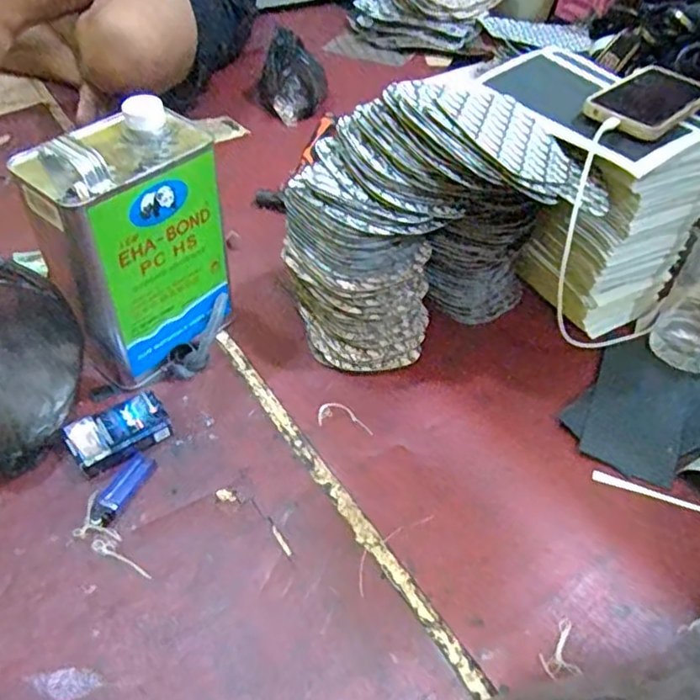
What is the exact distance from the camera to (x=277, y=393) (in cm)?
73.7

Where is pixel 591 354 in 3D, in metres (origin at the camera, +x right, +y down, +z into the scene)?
(0.296, 0.006, 0.783)

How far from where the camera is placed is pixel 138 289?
0.649m

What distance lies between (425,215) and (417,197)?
0.071 feet

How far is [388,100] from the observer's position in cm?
65.1

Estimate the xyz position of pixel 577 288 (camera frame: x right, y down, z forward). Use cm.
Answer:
(28.2, -7.7, 79.1)

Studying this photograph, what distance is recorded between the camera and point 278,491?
0.636m

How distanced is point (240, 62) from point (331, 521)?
1151mm

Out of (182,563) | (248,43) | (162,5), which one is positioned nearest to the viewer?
(182,563)

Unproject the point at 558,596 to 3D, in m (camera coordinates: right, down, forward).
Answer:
(0.188, 0.223, 0.575)

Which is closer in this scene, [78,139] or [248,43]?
[78,139]

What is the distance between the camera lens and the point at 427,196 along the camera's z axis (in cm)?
63.9

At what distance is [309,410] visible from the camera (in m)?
0.713

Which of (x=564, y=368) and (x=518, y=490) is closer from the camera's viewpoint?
(x=518, y=490)

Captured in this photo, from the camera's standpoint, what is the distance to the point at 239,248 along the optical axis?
0.916 metres

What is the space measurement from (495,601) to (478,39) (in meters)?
1.324

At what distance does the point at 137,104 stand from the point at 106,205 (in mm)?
130

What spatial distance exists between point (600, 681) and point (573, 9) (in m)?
1.446

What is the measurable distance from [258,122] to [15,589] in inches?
36.80

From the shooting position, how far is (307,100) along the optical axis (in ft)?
3.853

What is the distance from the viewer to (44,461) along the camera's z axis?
65.7 centimetres

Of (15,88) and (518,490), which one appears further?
(15,88)

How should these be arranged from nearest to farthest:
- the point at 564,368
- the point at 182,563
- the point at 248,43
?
the point at 182,563 → the point at 564,368 → the point at 248,43
